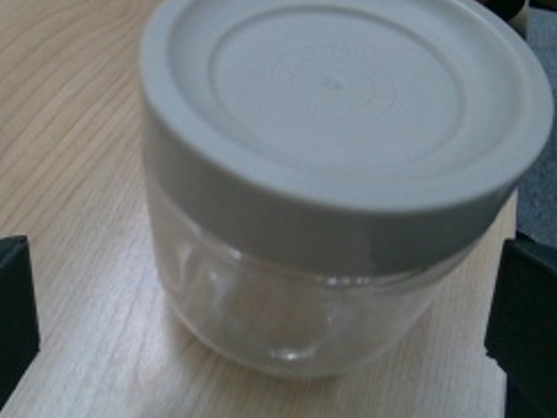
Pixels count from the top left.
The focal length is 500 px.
How big is the depth gap between the spot at pixel [101, 51] and the spot at pixel [51, 179]? Answer in centimeters. Use a full sentence. Measured from the camera, the spot at pixel [101, 51] sits behind the spot at pixel [51, 179] by 5.2 centimeters.
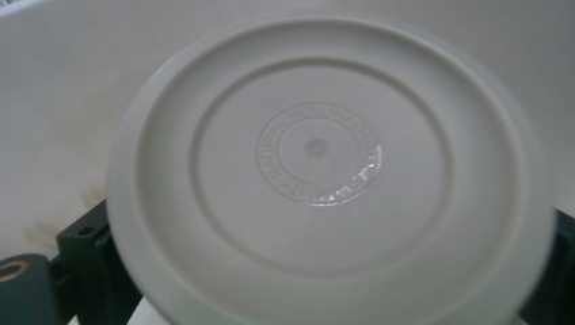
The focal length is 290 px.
How big is the depth gap between the spot at pixel [30, 234] and the spot at pixel [40, 62]? Answer in centimeters. Use a full sentence. Measured from the camera, the spot at pixel [30, 234] sits behind the spot at pixel [40, 62] by 3.1 centimeters.
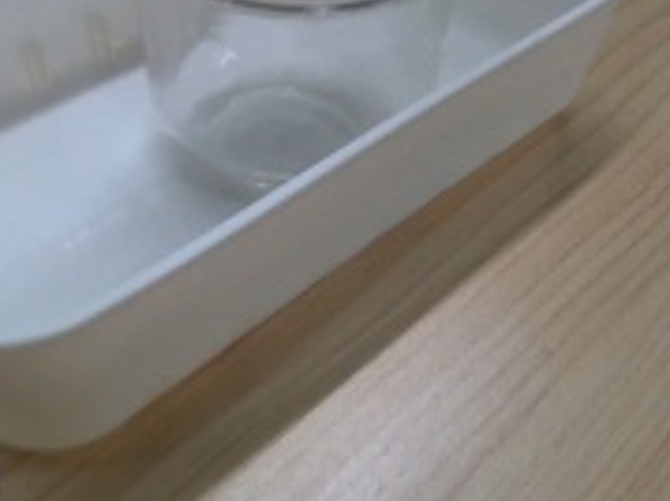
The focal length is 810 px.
How big is the depth gap between the spot at pixel [552, 207] and the spot at pixel [368, 50]? Answer in centimeters. Use a full sentence. Measured from the camera, the spot at pixel [552, 207] sits behind the spot at pixel [368, 50] by 5.3 centimeters.
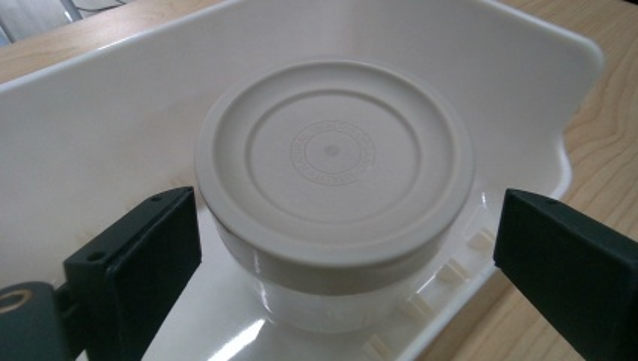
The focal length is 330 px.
How big is the depth gap between the spot at pixel [525, 134] and the spot at pixel [309, 298]? Answer in centimeters. Use a full sentence. Measured from the camera, the spot at pixel [525, 134] sits behind the spot at pixel [309, 298] by 5.9 centimeters.
